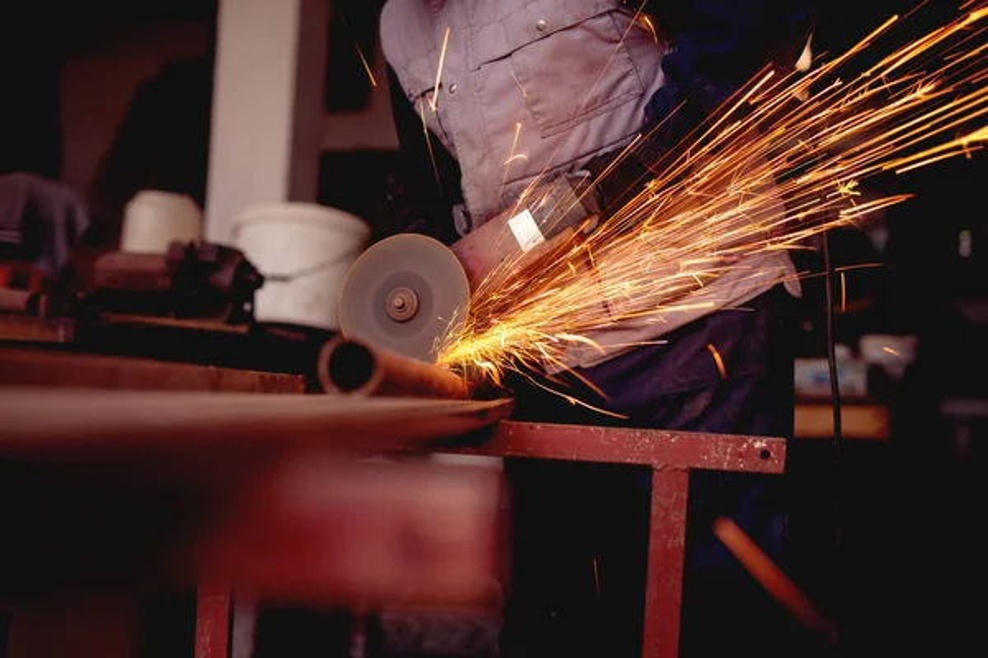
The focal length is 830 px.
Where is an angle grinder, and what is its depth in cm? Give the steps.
Location: (445, 275)
Endpoints: (343, 331), (587, 196)
Apparent size = √((587 - 343)² + (331 - 196)²) = 279 px
True size ≈ 41.8 cm
Depth = focal length · true size / apparent size = 830 · 41.8 / 279 = 124.4 cm
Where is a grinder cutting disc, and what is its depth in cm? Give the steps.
Location: (404, 296)
Endpoints: (340, 324), (463, 272)
Apparent size = √((463 - 340)² + (324 - 272)²) = 134 px
True size ≈ 19.8 cm
Depth = focal length · true size / apparent size = 830 · 19.8 / 134 = 122.6 cm
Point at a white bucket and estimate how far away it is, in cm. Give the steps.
Location: (300, 260)
Endpoints: (288, 203), (313, 326)
Apparent size = √((313 - 288)² + (326 - 203)²) = 126 px
True size ≈ 33.9 cm
Depth = focal length · true size / apparent size = 830 · 33.9 / 126 = 223.3 cm
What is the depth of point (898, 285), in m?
2.664
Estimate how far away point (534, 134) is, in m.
1.382
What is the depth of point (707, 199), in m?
1.335
